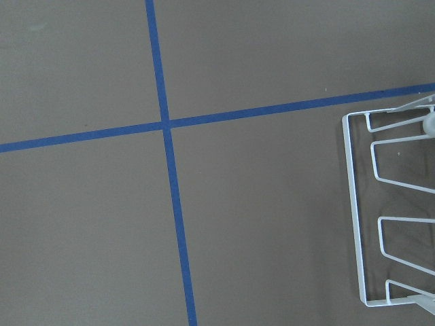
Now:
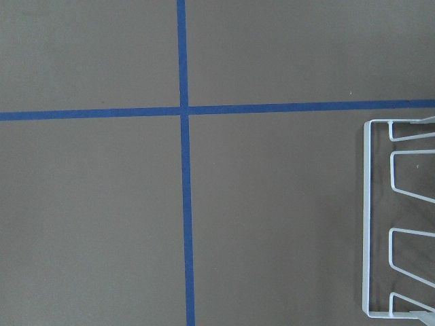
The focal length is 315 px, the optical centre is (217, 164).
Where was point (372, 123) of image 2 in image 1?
[349, 116]
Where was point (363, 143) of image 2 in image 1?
[343, 137]
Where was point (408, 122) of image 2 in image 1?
[385, 112]
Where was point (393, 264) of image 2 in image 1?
[385, 252]
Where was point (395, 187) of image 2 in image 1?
[379, 177]
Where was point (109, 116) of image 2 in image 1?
[94, 138]
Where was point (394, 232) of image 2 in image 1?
[383, 221]
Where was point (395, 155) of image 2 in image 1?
[375, 146]
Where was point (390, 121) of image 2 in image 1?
[366, 112]
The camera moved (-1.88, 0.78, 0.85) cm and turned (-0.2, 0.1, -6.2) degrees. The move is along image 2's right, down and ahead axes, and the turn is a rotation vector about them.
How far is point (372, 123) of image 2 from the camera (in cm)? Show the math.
Match in image 1: (349, 116)
Lens distortion: small
Corrected for the turn = (349, 116) rotated by (0.2, -0.1, 6.2) degrees = (353, 129)
Disparity in x = 353 - 372 = -19 px
Pixels from centre = 353 - 217 = 136 px
Depth = (focal length * move right - pixels from centre * move ahead) / disparity = (315 * (-1.88) - 136 * 0.85) / (-19) = (-592.2 - 115.6) / (-19) = -707.8 / (-19) = 37.3 cm
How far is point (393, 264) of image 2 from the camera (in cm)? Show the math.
Match in image 1: (385, 252)
Lens distortion: small
Corrected for the turn = (385, 252) rotated by (0.2, -0.1, 6.2) degrees = (374, 268)
Disparity in x = 374 - 393 = -19 px
Pixels from centre = 374 - 217 = 157 px
Depth = (focal length * move right - pixels from centre * move ahead) / disparity = (315 * (-1.88) - 157 * 0.85) / (-19) = (-592.2 - 133.45) / (-19) = -725.65 / (-19) = 38.2 cm
